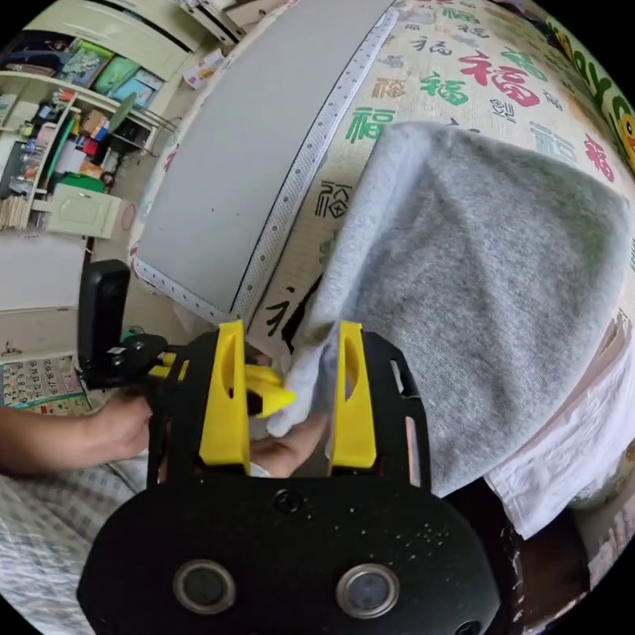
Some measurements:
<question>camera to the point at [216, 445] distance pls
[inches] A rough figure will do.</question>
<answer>2 inches.</answer>
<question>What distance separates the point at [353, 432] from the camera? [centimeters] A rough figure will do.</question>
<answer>7 centimeters.</answer>
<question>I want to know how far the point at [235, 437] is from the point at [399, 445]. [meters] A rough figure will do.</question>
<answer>0.05 meters.</answer>
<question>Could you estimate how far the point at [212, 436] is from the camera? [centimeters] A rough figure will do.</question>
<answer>6 centimeters.</answer>
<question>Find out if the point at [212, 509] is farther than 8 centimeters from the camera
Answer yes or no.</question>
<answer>No.</answer>
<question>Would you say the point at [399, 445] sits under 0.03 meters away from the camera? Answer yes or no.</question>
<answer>No.</answer>
